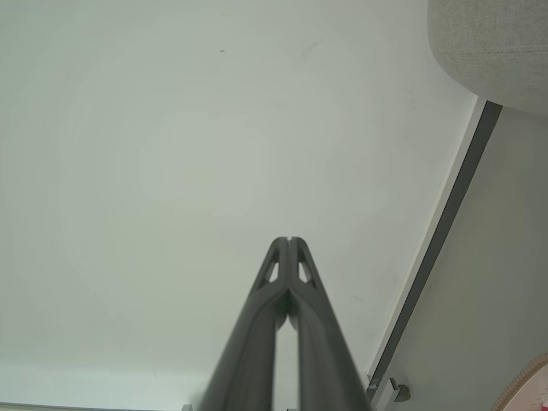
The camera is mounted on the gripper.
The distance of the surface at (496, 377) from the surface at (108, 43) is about 100.4 centimeters.
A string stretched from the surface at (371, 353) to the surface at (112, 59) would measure 110.5 centimeters.
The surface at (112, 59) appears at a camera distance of 54.5 centimeters.
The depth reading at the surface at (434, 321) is 74.2 centimeters.
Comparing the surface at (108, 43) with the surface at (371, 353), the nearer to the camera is the surface at (108, 43).
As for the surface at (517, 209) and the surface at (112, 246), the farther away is the surface at (112, 246).
